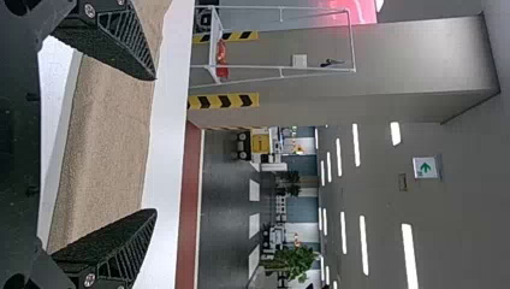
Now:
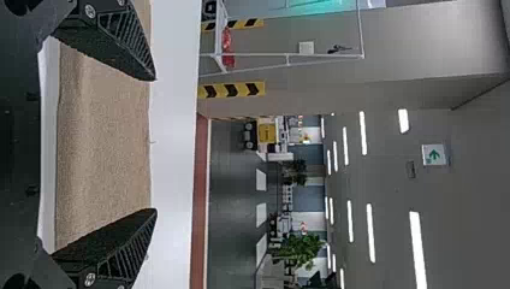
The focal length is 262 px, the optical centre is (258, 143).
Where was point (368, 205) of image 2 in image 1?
[361, 217]
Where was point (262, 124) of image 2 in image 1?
[256, 135]
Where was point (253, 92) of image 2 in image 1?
[246, 103]
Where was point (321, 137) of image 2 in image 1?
[315, 148]
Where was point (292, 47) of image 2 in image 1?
[286, 60]
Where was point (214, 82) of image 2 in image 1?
[208, 93]
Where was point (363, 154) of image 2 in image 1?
[356, 166]
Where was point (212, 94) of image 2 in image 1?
[206, 105]
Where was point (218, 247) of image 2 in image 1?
[209, 259]
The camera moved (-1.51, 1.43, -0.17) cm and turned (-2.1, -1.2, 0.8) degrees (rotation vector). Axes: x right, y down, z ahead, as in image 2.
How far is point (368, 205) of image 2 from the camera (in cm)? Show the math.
In image 1: (361, 217)
Lens distortion: small
Without the rotation = (361, 217) rotated by (2.1, 1.2, -0.8) degrees = (367, 206)
Shift in x = 367 − 368 = -1 px, too small to triangulate
Depth ≈ 612.8 cm
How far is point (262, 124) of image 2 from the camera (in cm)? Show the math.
In image 1: (256, 135)
Lens distortion: small
Without the rotation = (256, 135) rotated by (2.1, 1.2, -0.8) degrees = (261, 125)
Shift in x = 261 − 262 = -1 px, too small to triangulate
Depth ≈ 526.9 cm
